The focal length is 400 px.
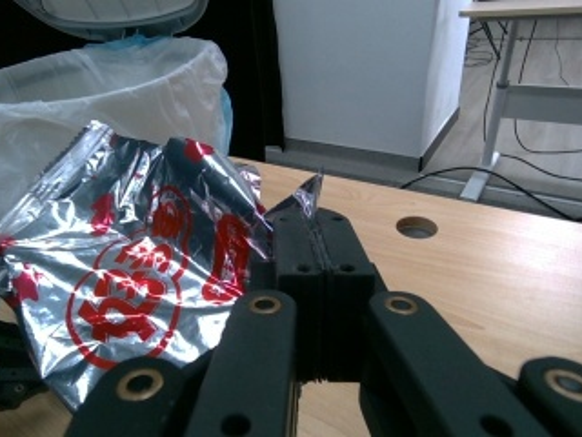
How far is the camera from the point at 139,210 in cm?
15.5

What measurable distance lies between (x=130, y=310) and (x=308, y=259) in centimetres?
6.4

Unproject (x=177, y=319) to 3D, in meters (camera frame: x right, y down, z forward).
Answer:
(-0.034, 0.030, 0.117)

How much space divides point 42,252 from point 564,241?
50.9cm

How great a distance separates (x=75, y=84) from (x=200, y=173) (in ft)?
1.019

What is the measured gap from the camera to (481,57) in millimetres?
3459

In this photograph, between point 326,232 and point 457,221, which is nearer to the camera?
point 326,232

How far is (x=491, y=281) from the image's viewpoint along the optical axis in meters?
0.412

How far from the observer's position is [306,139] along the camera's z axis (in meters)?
2.134

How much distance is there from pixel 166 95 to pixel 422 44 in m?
1.620

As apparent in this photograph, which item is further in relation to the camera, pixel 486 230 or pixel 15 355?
pixel 486 230

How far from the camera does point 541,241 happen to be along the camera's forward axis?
18.07 inches

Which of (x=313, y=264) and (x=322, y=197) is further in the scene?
(x=322, y=197)

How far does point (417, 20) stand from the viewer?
5.157 ft

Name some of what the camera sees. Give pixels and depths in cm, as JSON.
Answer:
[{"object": "wrapper", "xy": [135, 292], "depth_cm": 12.3}]

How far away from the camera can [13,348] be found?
11.45 inches

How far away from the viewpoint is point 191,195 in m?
0.152

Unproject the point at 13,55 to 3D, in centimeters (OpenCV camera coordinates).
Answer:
(-77.3, -45.4, 106.0)
